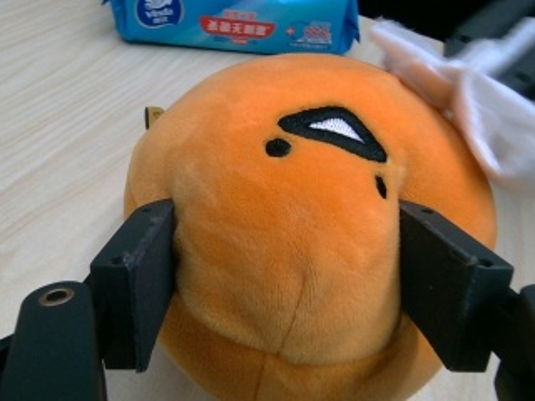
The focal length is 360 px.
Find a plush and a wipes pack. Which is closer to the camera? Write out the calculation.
Plush: at (286, 154), depth: about 8.0 cm
Wipes pack: at (275, 27), depth: about 29.6 cm
Compare the depths: 8.0 < 29.6
Closer: plush
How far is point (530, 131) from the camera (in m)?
0.104
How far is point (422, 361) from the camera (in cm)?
8.2
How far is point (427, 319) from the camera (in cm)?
7.4
